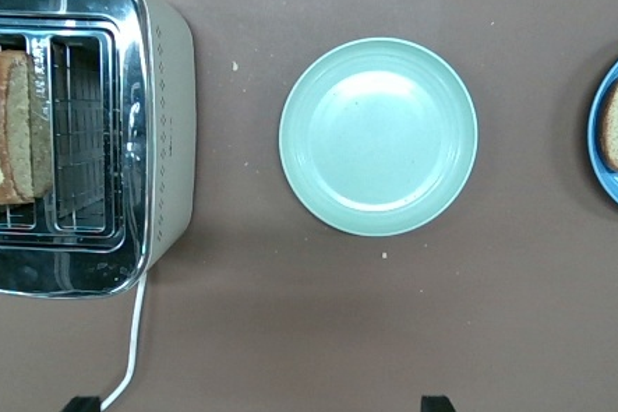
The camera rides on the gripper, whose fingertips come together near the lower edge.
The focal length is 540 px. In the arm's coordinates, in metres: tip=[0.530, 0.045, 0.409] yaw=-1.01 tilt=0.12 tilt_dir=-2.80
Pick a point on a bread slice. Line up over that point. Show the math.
Bread slice: at (11, 127)
Where the gripper would land: (297, 184)
Error right in the image ≈ -0.180 m
Error up in the image ≈ 0.074 m
Image right, in the arm's axes = (cos(yaw), sin(yaw)) = (cos(-1.01), sin(-1.01)) = (0.532, -0.847)
Image up, in the arm's axes = (-sin(yaw), cos(yaw)) = (0.847, 0.532)
Move = error right · image right + error up · image up = -0.180 · (0.532, -0.847) + 0.074 · (0.847, 0.532) = (-0.033, 0.192) m
Goal = tip + move = (0.530, 0.045) + (-0.033, 0.192) = (0.497, 0.237) m
Length of the move = √((-0.033)² + 0.192²) = 0.195 m
Lined up before the move (within 0.02 m)? 0.195 ≥ 0.02, so no
